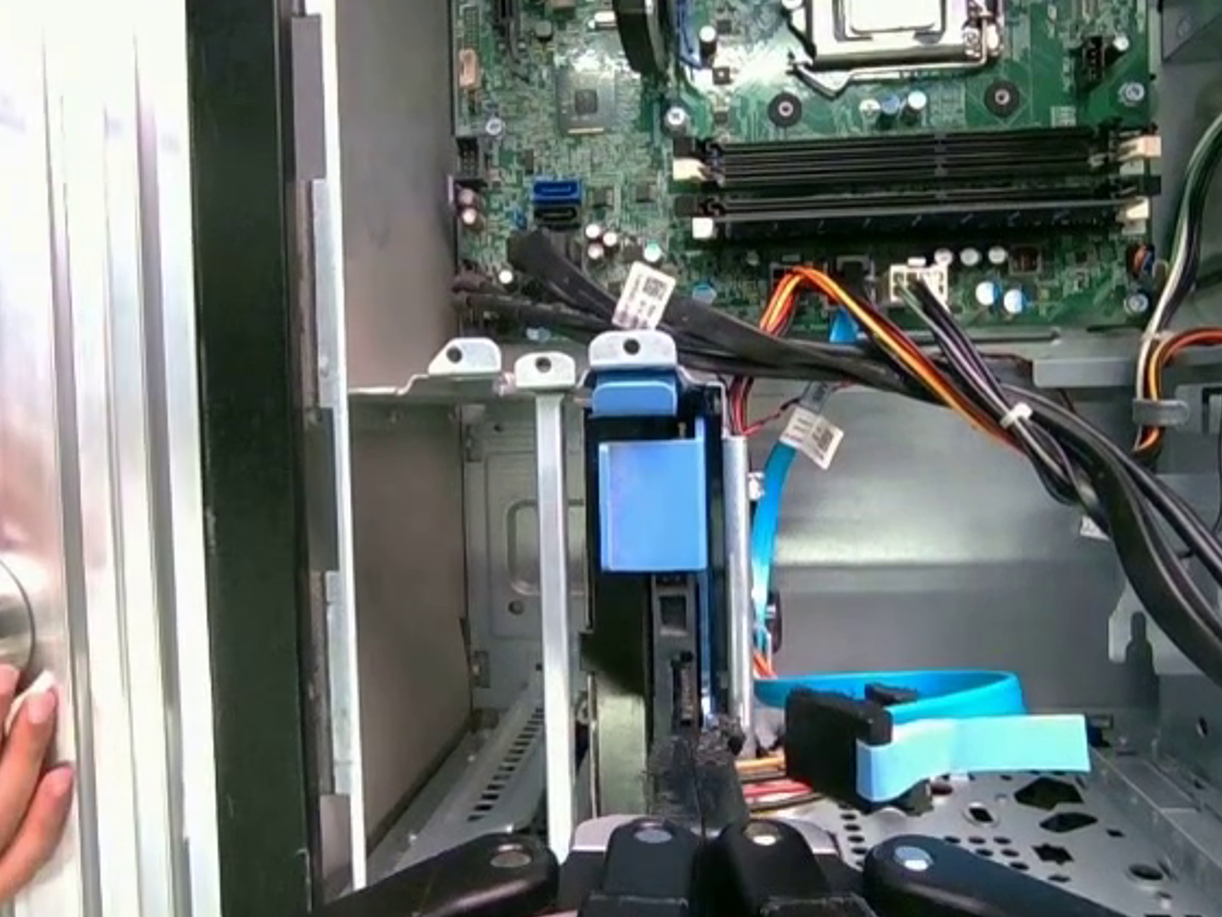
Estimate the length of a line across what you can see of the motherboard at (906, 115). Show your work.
Actual span: about 24.5 cm
Endpoints: (456, 115), (1153, 115)
Span in the image = 1153 - 456 = 697 px
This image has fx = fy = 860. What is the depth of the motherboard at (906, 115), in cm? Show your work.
Depth = focal length * actual span / span in the image = 860 * 24.5 / 697 = 30.2 cm
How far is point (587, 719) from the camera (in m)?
0.181
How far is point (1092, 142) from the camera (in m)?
0.290
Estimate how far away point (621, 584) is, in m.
0.178
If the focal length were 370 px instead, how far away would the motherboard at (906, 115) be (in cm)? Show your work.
Depth = focal length * actual span / span in the image = 370 * 24.5 / 697 = 13.0 cm
